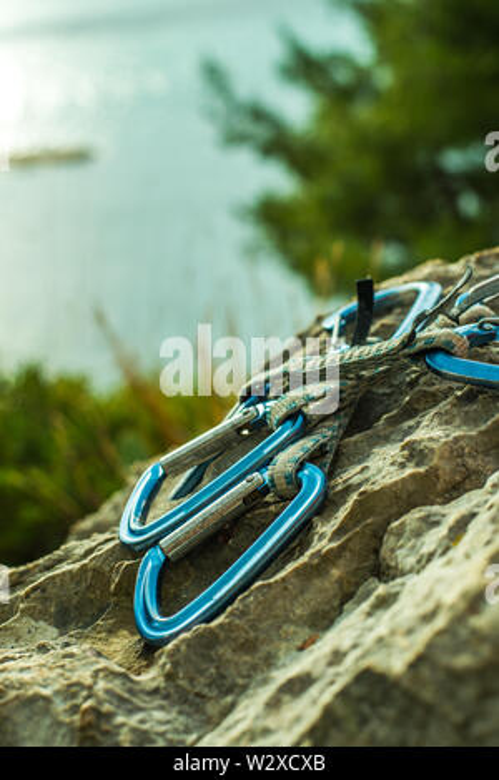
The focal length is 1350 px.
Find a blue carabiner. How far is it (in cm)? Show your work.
Pixel: (233, 574)
Edges: (138, 631), (325, 491)
Apparent span = sqrt((325 - 138)^2 + (631 - 491)^2) = 234 px
Actual span: about 9.3 cm
Depth = focal length * actual span / apparent span = 1350 * 9.3 / 234 = 53.7 cm
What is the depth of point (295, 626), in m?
0.51
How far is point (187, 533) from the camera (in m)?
0.56
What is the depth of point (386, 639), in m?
0.46
